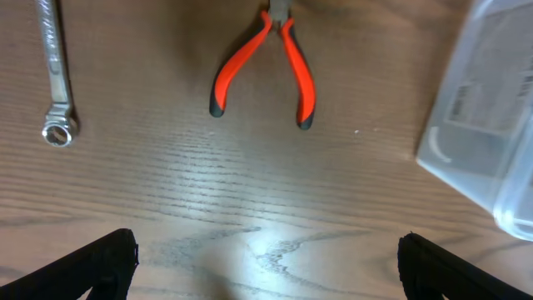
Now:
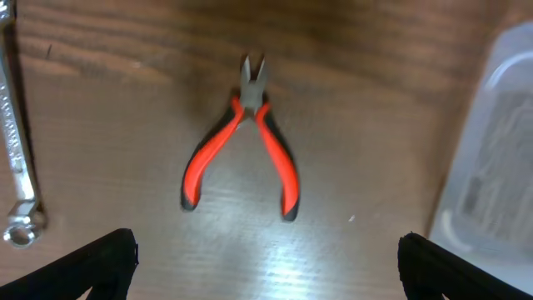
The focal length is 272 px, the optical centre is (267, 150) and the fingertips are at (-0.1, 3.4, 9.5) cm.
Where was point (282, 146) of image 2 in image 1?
[302, 60]
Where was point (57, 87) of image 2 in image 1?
out of view
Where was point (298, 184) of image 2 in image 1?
[314, 95]
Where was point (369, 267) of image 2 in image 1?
[368, 177]
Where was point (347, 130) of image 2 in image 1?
[357, 50]
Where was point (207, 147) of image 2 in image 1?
[236, 57]
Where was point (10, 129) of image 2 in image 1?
[48, 29]
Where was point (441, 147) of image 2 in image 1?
[434, 71]
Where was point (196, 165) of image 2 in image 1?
[225, 74]
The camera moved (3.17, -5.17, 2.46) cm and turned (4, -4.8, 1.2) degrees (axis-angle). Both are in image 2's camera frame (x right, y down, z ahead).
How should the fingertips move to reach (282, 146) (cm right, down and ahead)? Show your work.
Match in image 1: (302, 60)
Lens distortion: small
Corrected for the turn = (302, 60) rotated by (-4, 4.8, -1.2) degrees = (323, 79)
Parallax in y = 79 − 146 = -67 px
Pixels from centre = 79 − 150 = -71 px
Depth = (focal length × move down − pixels from centre × move ahead) / parallax = (272 × (-5.17) − (-71) × 2.46) / (-67) = (-1406.24 − (-174.66)) / (-67) = -1231.58 / (-67) = 18.4 cm
Right of the camera = (x − centre x) × depth / focal length = (282 − 267) × 18.4 / 272 = 1.0 cm
Down from the camera = (y − centre y) × depth / focal length = (146 − 150) × 18.4 / 272 = -0.3 cm
From the fingertips = (right, down, depth) − fingertips = (1.0, -0.3, 18.4) − (-0.1, 3.4, 9.5) = (1.1, -3.7, 8.9) cm
Would the fingertips close on that exact spot? no
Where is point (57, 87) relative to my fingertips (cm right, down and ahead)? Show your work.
Match in image 1: out of view, so can't triangulate
Estimated depth ≈ 17.3 cm
Right of the camera ≈ -13.6 cm
Down from the camera ≈ -4.1 cm
From the fingertips = (right, down, depth) − fingertips = (-13.6, -4.1, 17.3) − (-0.1, 3.4, 9.5) = (-13.5, -7.5, 7.8) cm
Would the fingertips close on that exact spot? no
